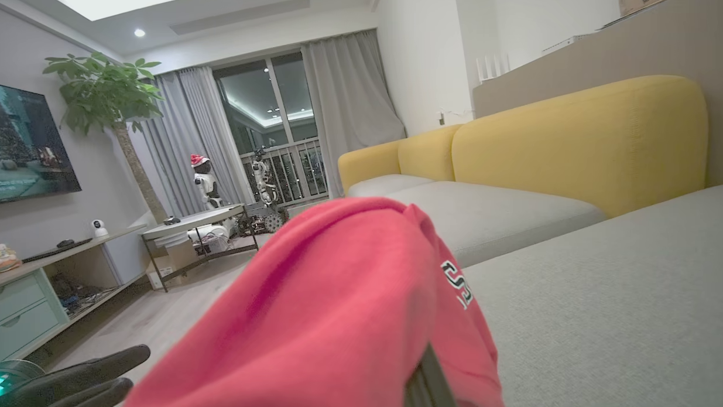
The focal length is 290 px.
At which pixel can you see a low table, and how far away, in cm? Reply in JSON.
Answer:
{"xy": [194, 222], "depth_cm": 222.2}

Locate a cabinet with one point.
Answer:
(24, 299)

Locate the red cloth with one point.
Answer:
(340, 311)

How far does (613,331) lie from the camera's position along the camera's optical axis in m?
0.36

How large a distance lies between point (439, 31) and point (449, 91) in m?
0.47

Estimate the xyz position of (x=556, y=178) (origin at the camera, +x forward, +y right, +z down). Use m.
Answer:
(1.066, 0.713, -0.091)

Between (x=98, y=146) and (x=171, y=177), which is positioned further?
(x=171, y=177)

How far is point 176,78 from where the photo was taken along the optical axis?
3513 mm

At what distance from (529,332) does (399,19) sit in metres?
3.41

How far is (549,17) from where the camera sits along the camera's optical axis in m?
1.63

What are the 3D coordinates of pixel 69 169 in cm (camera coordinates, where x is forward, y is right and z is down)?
(213.8, -217.3, -25.4)

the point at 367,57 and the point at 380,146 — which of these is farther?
the point at 367,57

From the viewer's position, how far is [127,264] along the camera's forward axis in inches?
80.94

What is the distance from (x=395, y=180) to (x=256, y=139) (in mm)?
2520

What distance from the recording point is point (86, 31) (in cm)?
294.6

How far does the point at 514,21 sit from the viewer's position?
6.240ft

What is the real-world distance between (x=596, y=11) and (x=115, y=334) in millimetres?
3078

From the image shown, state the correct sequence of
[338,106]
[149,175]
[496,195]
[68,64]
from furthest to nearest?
1. [338,106]
2. [149,175]
3. [68,64]
4. [496,195]

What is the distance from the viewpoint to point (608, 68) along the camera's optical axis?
1.10 m

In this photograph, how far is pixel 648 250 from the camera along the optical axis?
509mm
